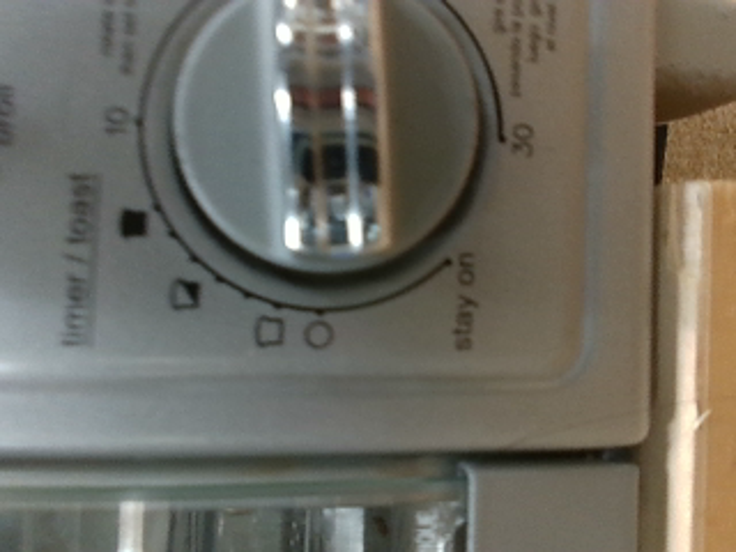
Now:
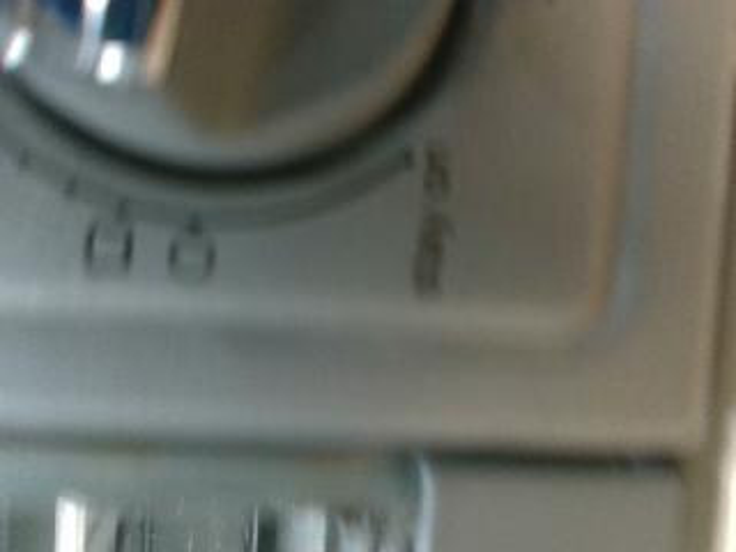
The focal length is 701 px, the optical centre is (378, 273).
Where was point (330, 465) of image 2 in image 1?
[406, 462]
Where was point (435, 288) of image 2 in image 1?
[468, 346]
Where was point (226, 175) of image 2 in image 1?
[337, 283]
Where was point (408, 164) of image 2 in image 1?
[447, 265]
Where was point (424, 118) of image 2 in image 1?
[456, 237]
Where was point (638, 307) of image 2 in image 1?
[599, 346]
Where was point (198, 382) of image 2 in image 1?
[326, 413]
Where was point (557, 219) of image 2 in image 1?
[544, 294]
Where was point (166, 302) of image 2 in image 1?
[304, 364]
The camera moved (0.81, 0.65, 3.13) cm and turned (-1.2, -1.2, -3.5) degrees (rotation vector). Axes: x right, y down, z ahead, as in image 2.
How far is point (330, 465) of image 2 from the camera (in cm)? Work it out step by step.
Same point in image 1: (406, 462)
Lens distortion: small
Without the rotation = (406, 462) rotated by (1.2, 1.2, 3.5) degrees = (409, 448)
Shift in x = 409 - 330 = 79 px
Pixels from centre = 409 - 378 = 31 px
Depth = (focal length * move right - pixels from centre * move ahead) / shift = (701 * 0.81 - 31 * 3.13) / 79 = (567.81 - 97.03) / 79 = 470.78 / 79 = 6.0 cm
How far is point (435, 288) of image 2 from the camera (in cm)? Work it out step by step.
Same point in image 1: (468, 346)
Lens distortion: small
Without the rotation = (468, 346) rotated by (1.2, 1.2, 3.5) degrees = (479, 337)
Shift in y = 337 - 288 = 49 px
Pixels from centre = 337 - 273 = 64 px
Depth = (focal length * move down - pixels from centre * move ahead) / shift = (701 * 0.65 - 64 * 3.13) / 49 = (455.65 - 200.32) / 49 = 255.33 / 49 = 5.2 cm
